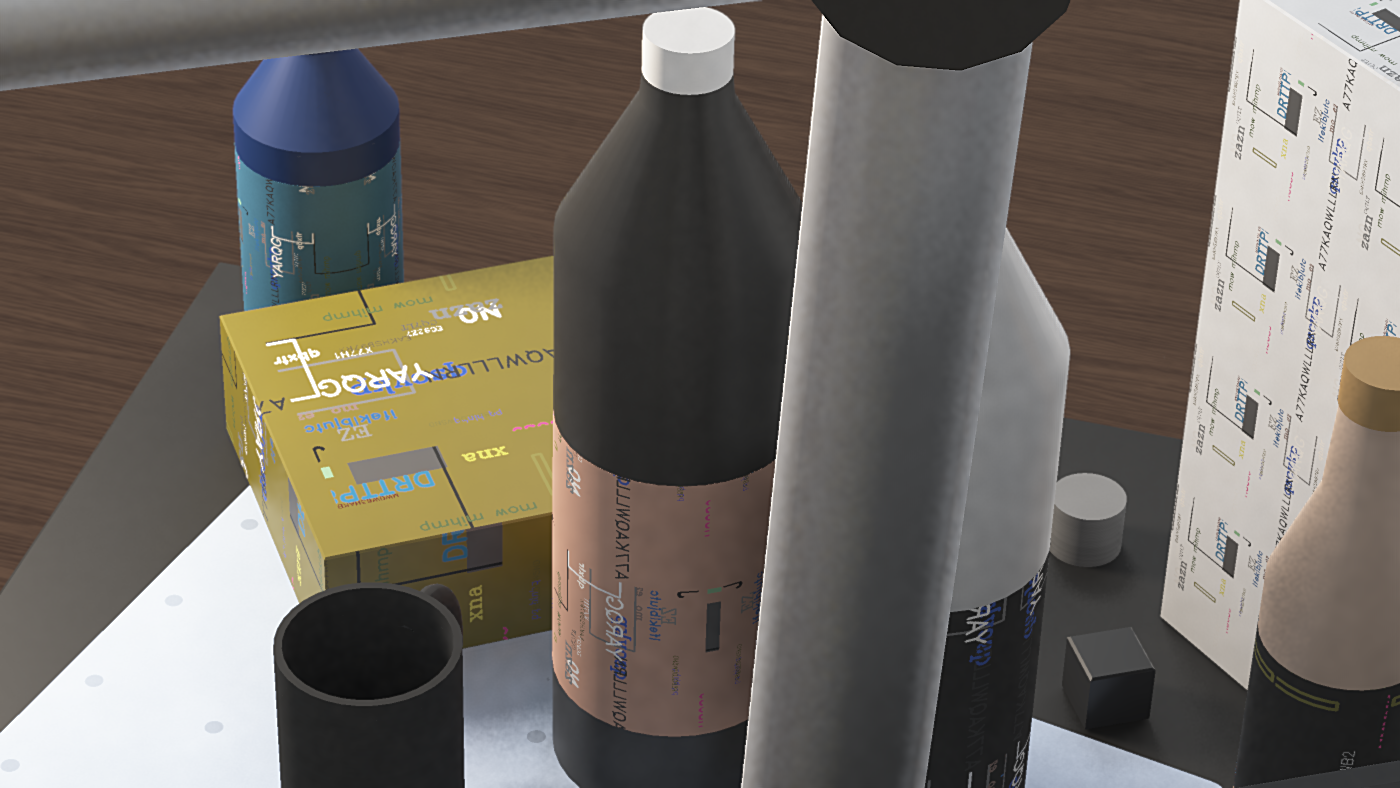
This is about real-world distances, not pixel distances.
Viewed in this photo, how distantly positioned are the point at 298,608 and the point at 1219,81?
2.341 m

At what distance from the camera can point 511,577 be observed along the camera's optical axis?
144.9 cm

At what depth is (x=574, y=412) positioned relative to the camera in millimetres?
1302

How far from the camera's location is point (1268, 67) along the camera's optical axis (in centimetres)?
132.0

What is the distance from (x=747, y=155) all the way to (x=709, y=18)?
0.047m

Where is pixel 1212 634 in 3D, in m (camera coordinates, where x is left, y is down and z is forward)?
(-0.198, 0.093, 1.464)

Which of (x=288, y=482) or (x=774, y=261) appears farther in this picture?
(x=288, y=482)

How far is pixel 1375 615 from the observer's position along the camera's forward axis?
126.9 cm

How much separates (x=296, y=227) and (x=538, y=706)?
0.797ft

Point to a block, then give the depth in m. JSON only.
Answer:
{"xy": [1108, 678], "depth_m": 1.423}

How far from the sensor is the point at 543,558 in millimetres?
1449

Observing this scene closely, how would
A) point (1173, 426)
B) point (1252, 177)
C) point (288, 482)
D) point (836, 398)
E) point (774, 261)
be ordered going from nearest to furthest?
point (836, 398) → point (774, 261) → point (1252, 177) → point (288, 482) → point (1173, 426)

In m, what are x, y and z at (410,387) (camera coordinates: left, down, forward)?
(0.114, -0.003, 1.498)

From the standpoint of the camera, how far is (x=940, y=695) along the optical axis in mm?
1270

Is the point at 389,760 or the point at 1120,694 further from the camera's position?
the point at 1120,694

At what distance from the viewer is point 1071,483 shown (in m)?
1.519

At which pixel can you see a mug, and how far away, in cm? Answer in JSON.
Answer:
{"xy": [371, 664], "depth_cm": 135.4}

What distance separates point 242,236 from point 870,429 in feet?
2.387

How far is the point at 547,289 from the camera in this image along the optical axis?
155.4 centimetres
